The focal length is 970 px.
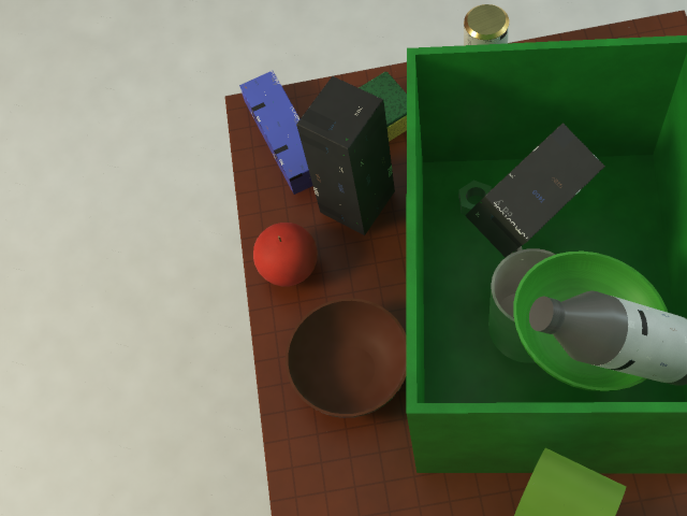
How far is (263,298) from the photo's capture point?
3.818 ft

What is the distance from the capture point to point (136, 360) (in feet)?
6.13

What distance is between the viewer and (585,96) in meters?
1.08

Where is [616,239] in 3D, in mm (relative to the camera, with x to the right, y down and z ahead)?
(323, -22, 1144)

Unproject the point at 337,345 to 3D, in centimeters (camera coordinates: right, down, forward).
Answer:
(-0.7, 10.1, 112.2)

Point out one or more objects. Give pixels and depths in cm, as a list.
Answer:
- bowl [347, 358]: 111.4 cm
- box [278, 127]: 122.2 cm

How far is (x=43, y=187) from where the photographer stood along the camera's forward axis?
6.783 feet

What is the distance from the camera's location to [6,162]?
6.910ft

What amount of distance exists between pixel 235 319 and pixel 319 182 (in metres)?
0.81

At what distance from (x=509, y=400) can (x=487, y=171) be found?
295 millimetres

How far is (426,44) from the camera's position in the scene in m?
2.12

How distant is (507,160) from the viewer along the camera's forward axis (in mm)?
1206

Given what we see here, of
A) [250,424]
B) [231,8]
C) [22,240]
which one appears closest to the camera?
[250,424]

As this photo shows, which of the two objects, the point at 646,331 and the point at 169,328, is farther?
the point at 169,328

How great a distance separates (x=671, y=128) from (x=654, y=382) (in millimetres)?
283

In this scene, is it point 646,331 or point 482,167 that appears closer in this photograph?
point 646,331

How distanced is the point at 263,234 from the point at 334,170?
122 mm

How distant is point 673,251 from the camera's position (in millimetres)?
1089
